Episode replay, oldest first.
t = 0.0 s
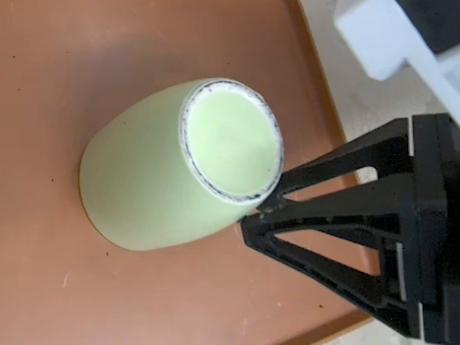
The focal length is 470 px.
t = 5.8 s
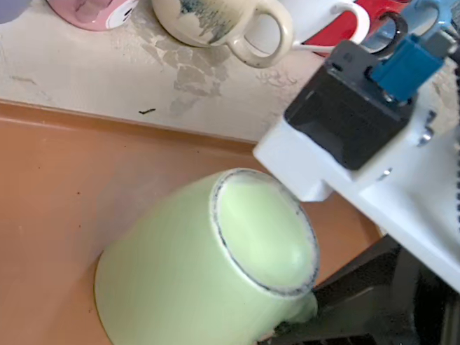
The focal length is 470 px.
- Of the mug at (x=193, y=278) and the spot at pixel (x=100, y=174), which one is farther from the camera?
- The spot at pixel (x=100, y=174)
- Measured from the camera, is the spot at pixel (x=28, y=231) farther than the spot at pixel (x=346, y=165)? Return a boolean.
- True
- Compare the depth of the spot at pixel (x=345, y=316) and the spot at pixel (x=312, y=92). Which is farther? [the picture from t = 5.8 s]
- The spot at pixel (x=345, y=316)
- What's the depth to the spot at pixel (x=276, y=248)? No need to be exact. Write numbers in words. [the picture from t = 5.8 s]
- Nine inches
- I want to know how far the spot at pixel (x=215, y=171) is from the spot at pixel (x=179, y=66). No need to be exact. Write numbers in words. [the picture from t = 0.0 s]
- Six inches
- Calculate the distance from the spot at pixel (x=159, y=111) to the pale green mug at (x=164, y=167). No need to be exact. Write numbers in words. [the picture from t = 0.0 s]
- One inch
